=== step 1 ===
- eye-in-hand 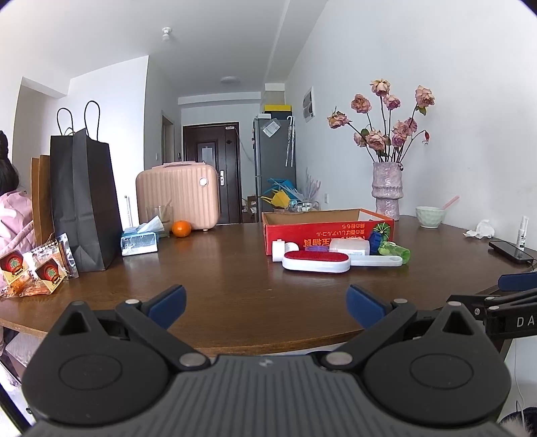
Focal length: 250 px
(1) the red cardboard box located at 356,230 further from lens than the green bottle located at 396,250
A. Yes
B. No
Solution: A
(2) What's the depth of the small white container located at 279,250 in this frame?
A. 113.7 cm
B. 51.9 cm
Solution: B
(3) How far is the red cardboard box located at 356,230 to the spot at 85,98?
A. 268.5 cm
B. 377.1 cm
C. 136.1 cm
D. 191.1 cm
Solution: B
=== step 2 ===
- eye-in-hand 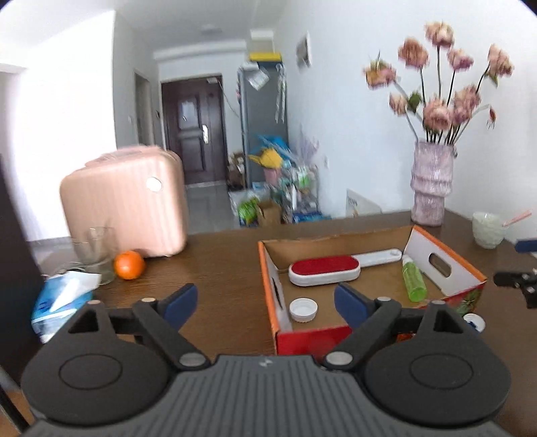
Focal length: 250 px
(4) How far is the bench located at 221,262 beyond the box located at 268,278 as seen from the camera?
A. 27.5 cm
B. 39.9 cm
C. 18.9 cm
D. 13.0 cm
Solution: C
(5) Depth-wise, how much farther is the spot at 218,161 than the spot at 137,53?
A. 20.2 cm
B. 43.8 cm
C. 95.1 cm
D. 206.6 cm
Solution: D
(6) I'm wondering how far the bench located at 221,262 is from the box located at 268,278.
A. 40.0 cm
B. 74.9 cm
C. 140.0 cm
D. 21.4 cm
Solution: D
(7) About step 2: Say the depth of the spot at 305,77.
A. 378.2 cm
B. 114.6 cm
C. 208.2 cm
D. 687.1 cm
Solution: C
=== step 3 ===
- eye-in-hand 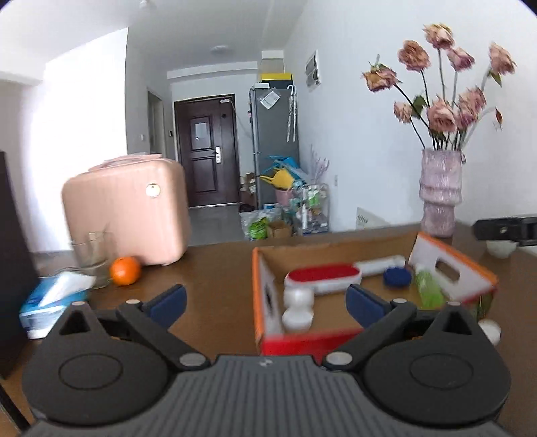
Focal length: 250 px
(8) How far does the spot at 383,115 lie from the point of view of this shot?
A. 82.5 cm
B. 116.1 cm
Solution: B
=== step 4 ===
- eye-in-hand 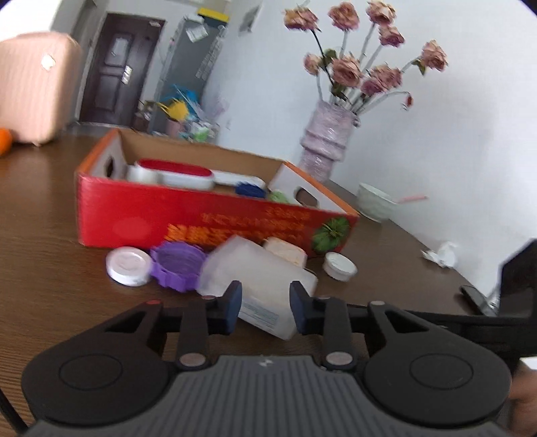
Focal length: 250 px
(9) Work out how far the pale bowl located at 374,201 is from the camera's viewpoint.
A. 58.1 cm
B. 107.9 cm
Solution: A
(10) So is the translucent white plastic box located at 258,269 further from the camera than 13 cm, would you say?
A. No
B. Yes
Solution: B
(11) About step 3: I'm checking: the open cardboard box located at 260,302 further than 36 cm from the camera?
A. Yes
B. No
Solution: B
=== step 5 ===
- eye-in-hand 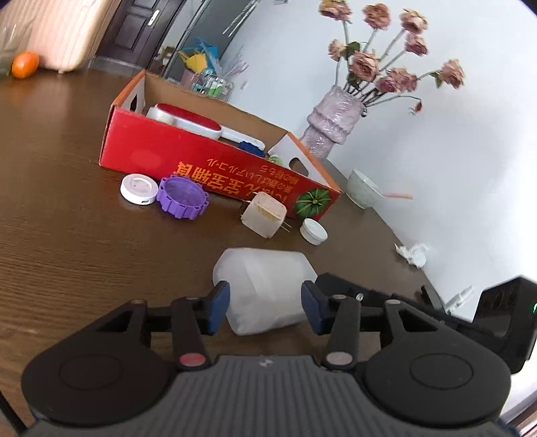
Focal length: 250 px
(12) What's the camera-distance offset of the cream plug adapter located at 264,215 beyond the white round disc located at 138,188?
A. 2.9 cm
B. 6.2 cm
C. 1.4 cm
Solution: B
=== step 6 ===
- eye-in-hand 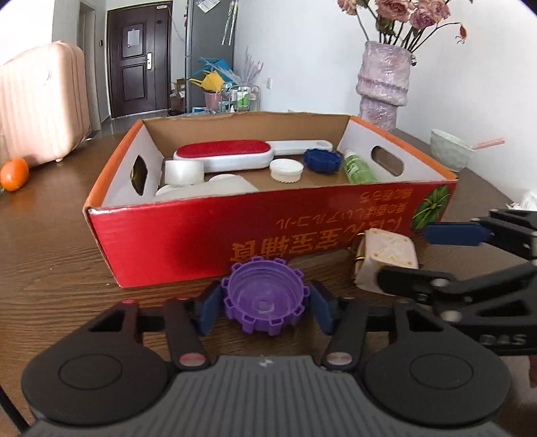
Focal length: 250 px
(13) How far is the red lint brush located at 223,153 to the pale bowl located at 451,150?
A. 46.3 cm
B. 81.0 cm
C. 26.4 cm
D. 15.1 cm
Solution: A
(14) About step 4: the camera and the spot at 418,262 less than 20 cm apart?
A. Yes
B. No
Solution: B
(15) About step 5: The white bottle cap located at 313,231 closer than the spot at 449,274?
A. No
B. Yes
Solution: B
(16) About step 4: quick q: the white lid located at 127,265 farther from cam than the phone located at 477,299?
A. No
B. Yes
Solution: A
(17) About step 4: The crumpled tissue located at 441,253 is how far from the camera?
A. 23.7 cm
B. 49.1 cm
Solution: B
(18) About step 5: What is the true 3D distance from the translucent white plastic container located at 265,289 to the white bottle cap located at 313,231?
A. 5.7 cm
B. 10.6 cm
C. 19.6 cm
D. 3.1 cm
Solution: C
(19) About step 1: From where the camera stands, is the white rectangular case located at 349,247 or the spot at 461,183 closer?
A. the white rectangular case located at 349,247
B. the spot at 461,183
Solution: A
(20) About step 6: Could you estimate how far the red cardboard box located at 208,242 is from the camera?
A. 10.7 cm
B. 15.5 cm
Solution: B
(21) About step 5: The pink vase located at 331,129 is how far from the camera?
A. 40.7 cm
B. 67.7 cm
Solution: B
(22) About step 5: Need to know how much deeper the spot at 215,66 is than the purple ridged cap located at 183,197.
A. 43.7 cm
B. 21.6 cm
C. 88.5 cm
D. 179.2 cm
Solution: D
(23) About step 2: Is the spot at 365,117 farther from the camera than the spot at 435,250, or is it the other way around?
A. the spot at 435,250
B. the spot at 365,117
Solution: B
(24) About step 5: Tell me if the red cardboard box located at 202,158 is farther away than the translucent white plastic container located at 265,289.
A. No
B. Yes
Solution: B
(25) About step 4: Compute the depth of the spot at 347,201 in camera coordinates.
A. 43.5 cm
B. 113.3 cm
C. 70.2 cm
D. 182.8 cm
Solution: C
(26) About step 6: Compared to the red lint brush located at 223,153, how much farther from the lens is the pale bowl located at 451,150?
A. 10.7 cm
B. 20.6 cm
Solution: A
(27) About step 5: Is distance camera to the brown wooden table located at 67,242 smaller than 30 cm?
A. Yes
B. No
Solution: A
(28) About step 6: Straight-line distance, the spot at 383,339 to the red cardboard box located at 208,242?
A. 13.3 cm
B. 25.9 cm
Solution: A
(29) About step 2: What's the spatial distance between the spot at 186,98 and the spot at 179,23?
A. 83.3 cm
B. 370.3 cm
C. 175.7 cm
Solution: C
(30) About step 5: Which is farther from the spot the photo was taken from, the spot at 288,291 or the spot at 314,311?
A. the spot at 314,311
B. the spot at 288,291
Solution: B
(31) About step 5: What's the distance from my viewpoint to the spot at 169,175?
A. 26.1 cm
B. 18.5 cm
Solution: A
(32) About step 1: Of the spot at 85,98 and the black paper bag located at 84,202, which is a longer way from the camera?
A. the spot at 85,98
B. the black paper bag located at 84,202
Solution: A
